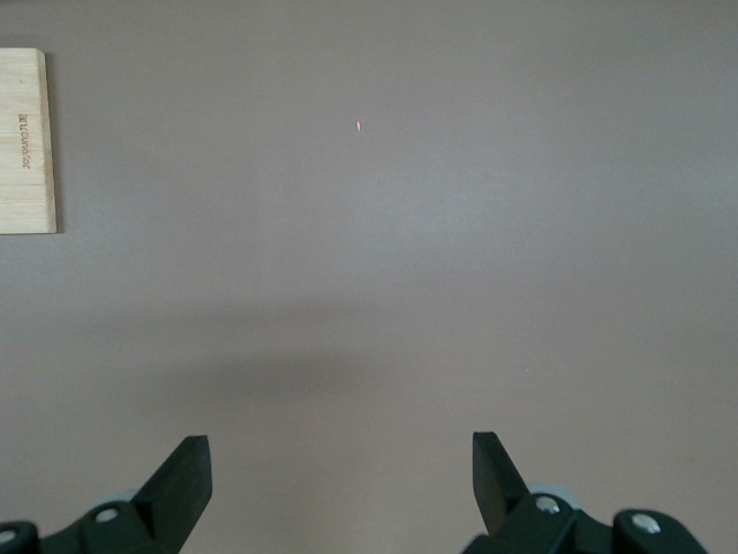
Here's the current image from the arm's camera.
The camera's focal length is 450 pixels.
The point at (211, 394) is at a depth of 62.6cm.
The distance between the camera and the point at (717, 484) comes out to 65.0cm.
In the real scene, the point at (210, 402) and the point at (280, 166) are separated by 34.3cm, point to point.
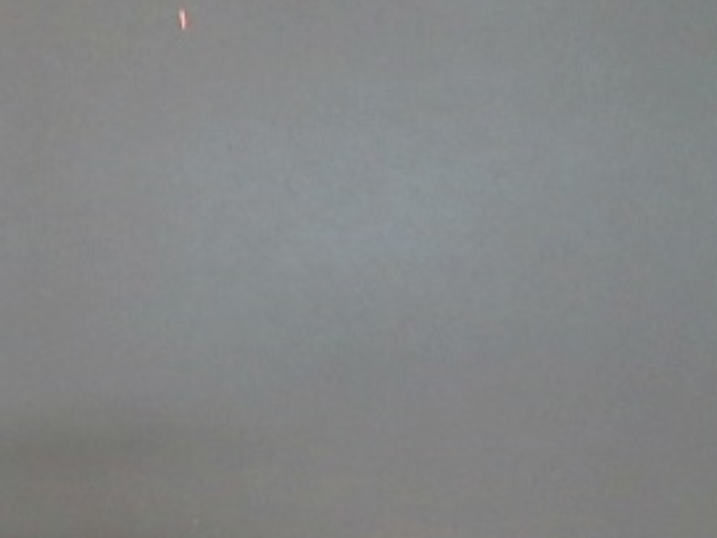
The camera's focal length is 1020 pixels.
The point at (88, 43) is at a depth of 60.3cm.
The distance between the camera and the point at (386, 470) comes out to 62.5cm.
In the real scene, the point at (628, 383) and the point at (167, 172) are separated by 31.0cm, point to point.
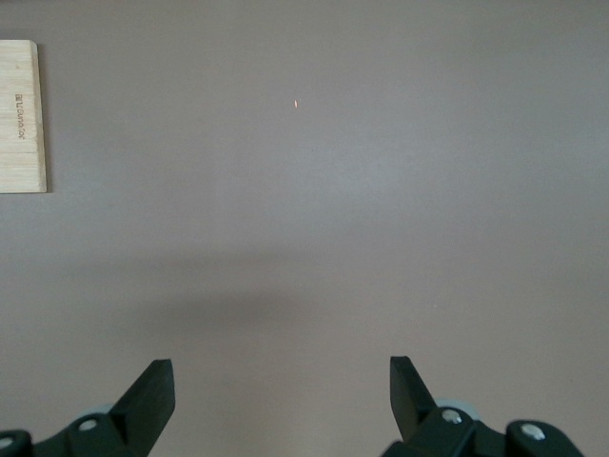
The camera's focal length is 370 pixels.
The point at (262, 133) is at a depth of 60.6cm.
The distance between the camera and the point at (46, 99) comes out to 59.5cm.
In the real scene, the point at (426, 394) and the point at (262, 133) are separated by 54.3cm, point to point.
